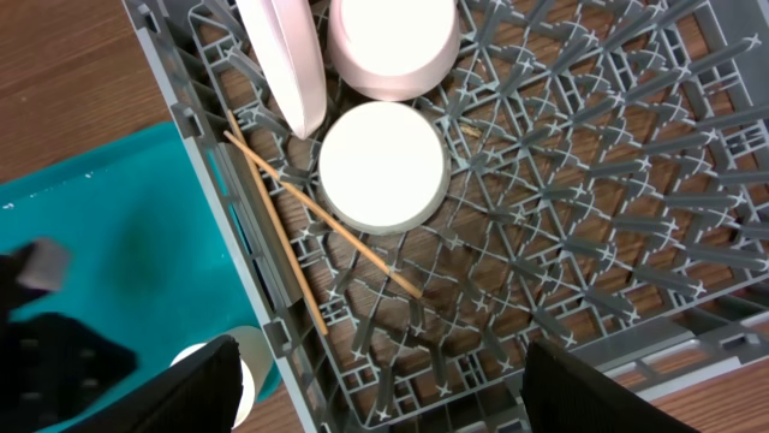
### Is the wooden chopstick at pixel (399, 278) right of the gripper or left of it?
right

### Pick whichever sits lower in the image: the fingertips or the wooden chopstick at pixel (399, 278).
the fingertips

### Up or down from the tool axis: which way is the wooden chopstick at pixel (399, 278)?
down

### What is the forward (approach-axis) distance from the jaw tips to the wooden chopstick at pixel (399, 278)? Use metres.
0.232 m

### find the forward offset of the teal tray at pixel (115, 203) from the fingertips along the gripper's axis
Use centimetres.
30.8 cm

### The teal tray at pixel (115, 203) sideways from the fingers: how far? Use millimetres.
286 mm left

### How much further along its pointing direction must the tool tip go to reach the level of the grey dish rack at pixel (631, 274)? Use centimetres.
24.8 cm

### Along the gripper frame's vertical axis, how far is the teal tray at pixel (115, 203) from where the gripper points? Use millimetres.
90 mm down

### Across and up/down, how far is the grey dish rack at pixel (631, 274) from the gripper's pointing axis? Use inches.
9.5 in right, 5.4 in down

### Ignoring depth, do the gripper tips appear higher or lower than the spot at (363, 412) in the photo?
higher

